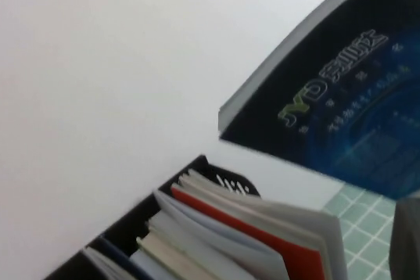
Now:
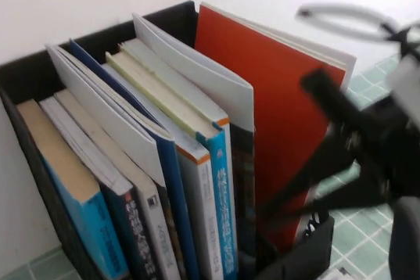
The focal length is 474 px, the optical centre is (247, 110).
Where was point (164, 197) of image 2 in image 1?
out of view
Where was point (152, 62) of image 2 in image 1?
[181, 238]
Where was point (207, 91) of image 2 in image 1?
[239, 261]
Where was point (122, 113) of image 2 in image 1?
out of view
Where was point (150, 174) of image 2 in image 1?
out of view
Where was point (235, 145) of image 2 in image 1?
out of view
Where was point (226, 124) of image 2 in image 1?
out of view
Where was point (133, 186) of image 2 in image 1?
out of view
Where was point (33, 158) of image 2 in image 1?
out of view
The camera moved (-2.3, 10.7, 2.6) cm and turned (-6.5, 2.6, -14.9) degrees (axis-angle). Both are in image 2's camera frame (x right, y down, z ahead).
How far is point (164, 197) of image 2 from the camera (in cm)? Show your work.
In image 1: out of view, so can't triangulate
Depth by eye ≈ 40.8 cm
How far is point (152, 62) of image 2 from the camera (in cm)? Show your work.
In image 1: (181, 238)
Lens distortion: small
With the camera's turn undone = (181, 238) rotated by (6.5, -2.6, 14.9) degrees = (137, 160)
Parallax in y = 160 - 62 = 98 px
Pixels from centre = 160 - 110 = 50 px
Depth = (focal length * move down - pixels from centre * move ahead) / parallax = (474 * 10.7 - 50 * 2.6) / 98 = (5071.8 - 130) / 98 = 4941.8 / 98 = 50.4 cm
